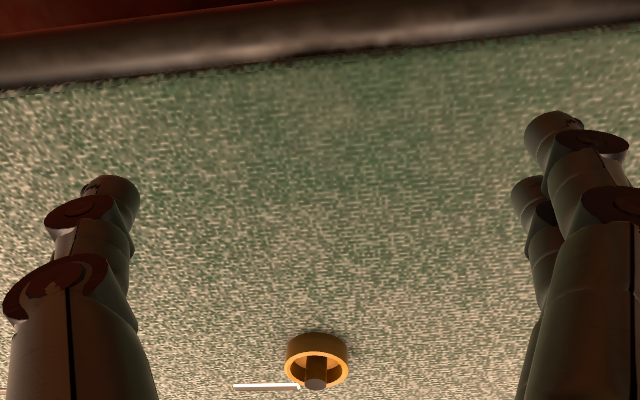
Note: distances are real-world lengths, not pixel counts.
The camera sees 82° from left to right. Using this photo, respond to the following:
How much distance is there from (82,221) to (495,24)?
241mm

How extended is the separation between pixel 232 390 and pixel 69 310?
1.438 ft

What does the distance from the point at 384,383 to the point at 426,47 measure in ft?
1.203

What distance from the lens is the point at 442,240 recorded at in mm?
300

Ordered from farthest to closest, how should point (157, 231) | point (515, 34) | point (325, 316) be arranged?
point (325, 316)
point (157, 231)
point (515, 34)

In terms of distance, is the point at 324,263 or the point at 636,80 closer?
the point at 636,80

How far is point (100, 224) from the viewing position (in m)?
0.100

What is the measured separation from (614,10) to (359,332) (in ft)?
1.056

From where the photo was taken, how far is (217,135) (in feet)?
0.837

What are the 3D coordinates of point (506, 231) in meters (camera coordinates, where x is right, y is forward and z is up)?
(0.148, 0.291, -0.025)

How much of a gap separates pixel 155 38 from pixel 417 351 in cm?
37.0

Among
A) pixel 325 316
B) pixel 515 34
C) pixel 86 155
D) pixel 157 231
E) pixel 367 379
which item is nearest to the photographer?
pixel 515 34

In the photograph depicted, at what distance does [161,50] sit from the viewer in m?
0.243

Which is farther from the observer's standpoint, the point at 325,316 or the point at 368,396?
the point at 368,396

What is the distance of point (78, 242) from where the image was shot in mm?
91

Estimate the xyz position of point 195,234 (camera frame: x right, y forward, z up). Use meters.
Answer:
(-0.105, 0.308, -0.029)

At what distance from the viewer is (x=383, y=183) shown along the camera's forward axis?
0.271 meters

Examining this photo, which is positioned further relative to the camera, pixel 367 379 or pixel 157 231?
pixel 367 379

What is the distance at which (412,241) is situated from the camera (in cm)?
30.2

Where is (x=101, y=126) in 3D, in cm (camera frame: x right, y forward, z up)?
(-15.2, 25.5, 5.1)

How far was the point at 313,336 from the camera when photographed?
0.372 metres

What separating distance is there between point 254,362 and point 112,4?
101.8 centimetres

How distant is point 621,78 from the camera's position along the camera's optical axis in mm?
222
